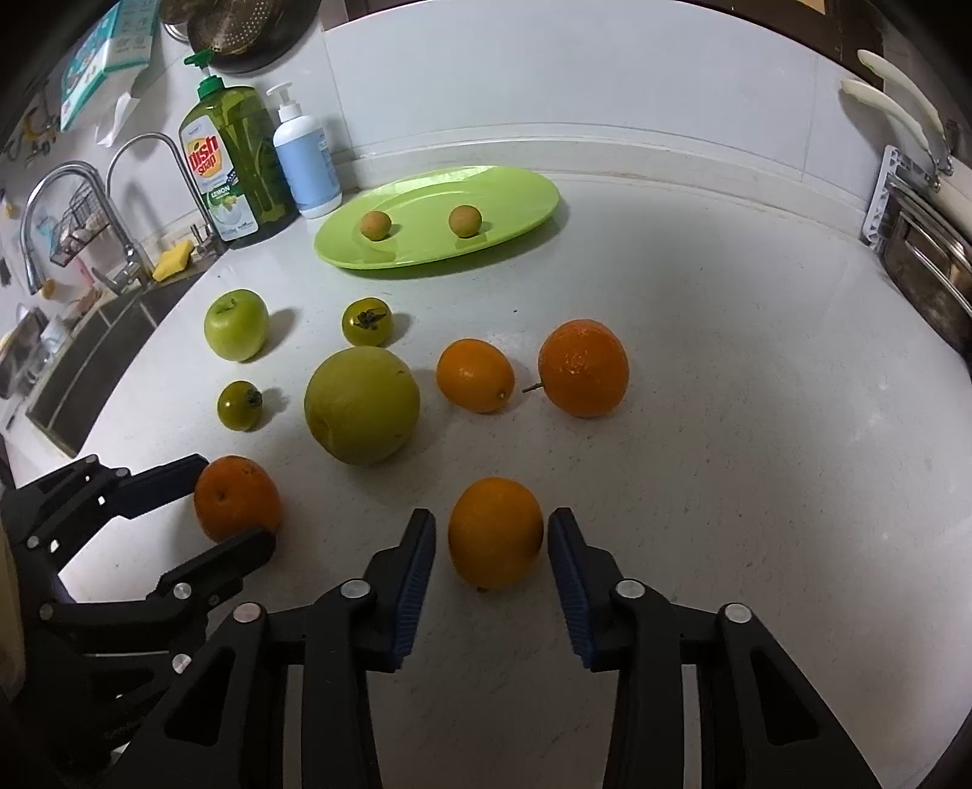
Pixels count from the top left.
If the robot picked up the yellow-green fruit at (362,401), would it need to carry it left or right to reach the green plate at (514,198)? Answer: right
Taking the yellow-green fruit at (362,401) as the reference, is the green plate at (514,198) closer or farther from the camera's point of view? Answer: farther
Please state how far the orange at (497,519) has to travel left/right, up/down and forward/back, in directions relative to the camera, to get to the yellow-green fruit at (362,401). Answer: 49 mm left / 37 mm up / 23 mm forward
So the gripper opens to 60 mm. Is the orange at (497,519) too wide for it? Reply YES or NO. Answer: NO
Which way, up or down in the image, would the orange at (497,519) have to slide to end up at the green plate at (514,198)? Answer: up
